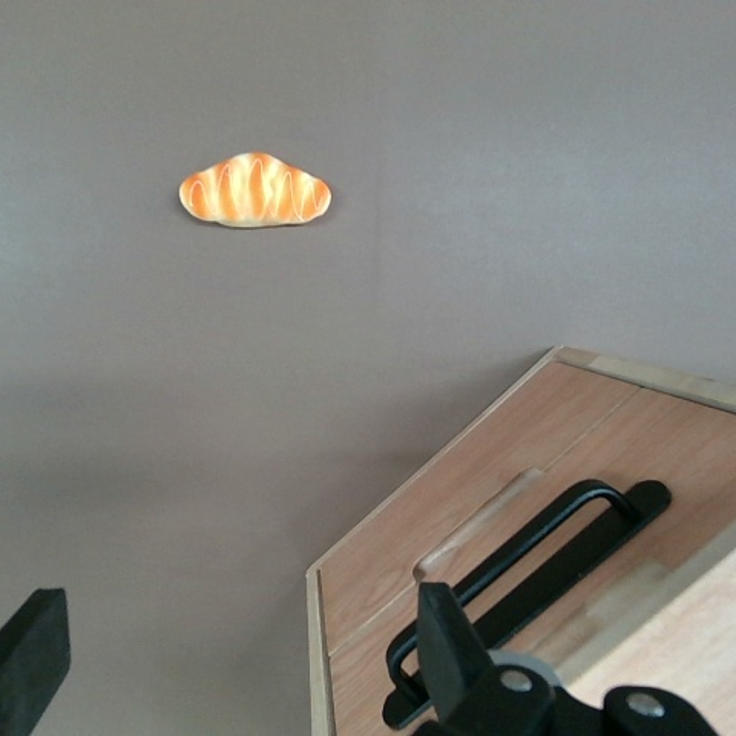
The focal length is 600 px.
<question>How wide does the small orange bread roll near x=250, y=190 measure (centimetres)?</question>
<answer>6 cm</answer>
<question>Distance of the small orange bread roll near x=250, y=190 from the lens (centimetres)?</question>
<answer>51 cm</answer>
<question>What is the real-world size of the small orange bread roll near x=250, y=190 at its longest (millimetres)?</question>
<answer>130 mm</answer>
